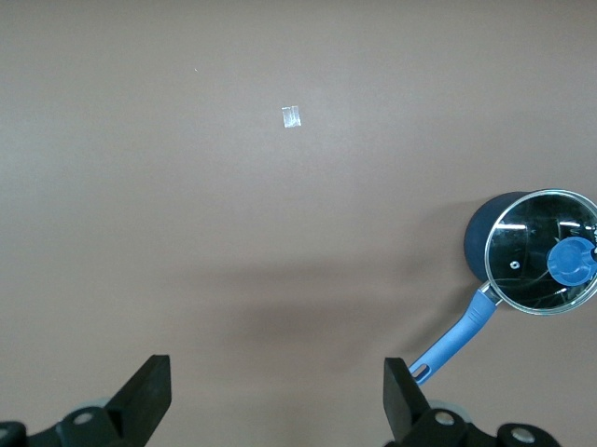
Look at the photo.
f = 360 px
Given the pale square at <290, 116>, is the pot at <480, 245> down or up from it in the picture?
down

Determine if the pot at <480, 245> sits right or left of the pale square at <290, 116> in the picture.
right

In the direction the gripper is pointing, would moving 20 centimetres take the fingertips beyond the pot at <480, 245>? True or false?
false

